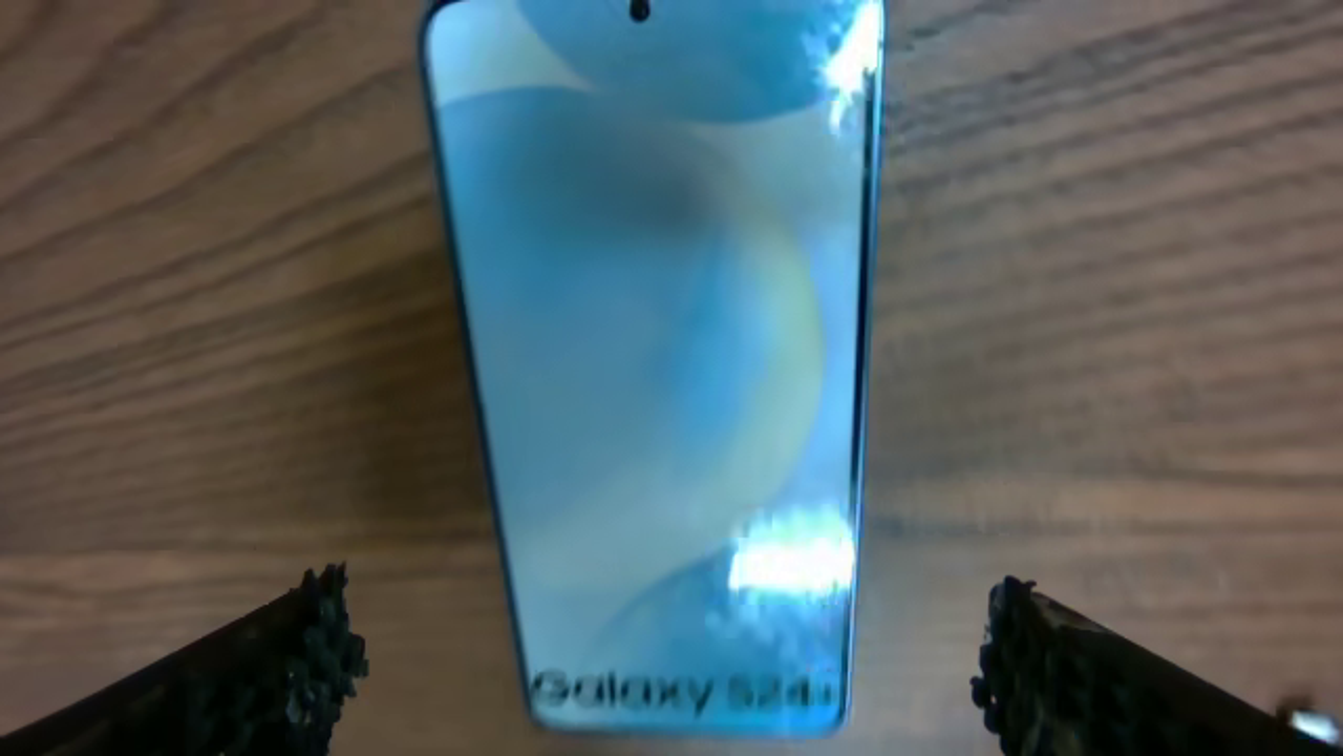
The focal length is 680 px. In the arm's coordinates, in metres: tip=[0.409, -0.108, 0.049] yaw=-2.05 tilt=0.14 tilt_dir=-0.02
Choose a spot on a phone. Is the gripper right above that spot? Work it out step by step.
Phone: at (659, 135)
Spot straight below the gripper: (682, 479)
Offset right in the image ≈ -0.005 m
Offset up in the image ≈ 0.064 m
Image right, in the arm's axes = (cos(yaw), sin(yaw)) = (cos(-2.05), sin(-2.05)) = (-0.461, -0.887)
Image up, in the arm's axes = (-sin(yaw), cos(yaw)) = (0.887, -0.461)
Move = offset right × image right + offset up × image up = -0.005 × (-0.461, -0.887) + 0.064 × (0.887, -0.461) = (0.059, -0.025) m
Goal = tip + move = (0.409, -0.108) + (0.059, -0.025) = (0.468, -0.133) m
Distance to move = √(0.059² + (-0.025)²) = 0.064 m
Lined up (within 0.02 m)? 0.064 ≥ 0.02, so no
